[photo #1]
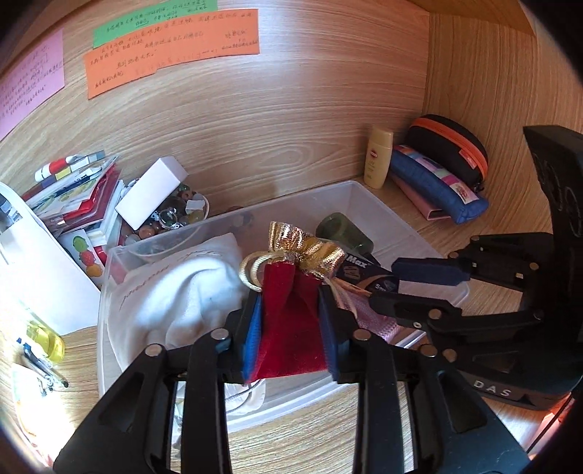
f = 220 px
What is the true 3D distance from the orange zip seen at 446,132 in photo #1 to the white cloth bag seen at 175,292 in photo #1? Just about 38.3 centimeters.
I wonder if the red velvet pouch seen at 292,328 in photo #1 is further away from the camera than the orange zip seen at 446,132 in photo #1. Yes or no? no
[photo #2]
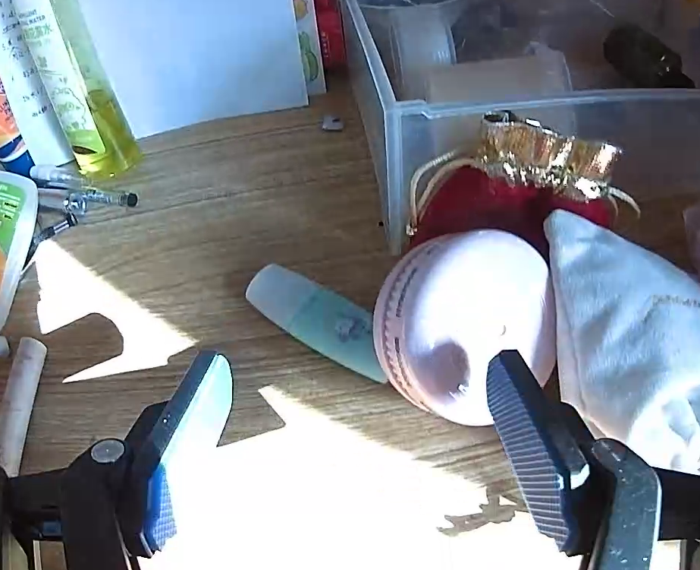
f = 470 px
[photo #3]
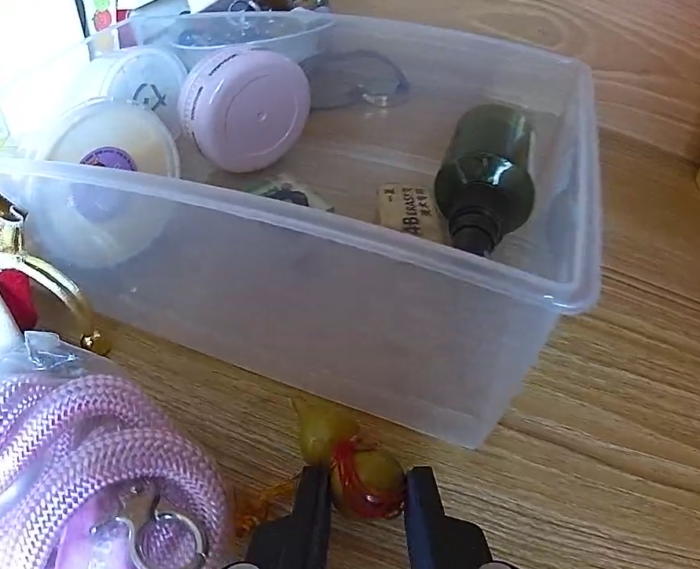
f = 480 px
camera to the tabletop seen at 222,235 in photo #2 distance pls Maybe 22.9 centimeters.
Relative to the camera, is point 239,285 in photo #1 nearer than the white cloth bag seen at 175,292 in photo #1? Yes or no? no
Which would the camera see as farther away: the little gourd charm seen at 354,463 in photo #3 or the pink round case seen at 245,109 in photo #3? I'd go with the pink round case.
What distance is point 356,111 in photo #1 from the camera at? It's 29.7 centimeters away.
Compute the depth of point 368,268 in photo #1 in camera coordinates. 15.1 centimeters, roughly.
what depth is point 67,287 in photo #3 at The depth is 14.6 centimeters.
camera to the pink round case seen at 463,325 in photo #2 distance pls Estimated at 13.3 centimeters.
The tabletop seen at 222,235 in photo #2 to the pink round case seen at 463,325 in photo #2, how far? About 14.2 centimeters apart.
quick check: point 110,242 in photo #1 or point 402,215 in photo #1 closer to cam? Point 110,242 in photo #1 is nearer the lens.
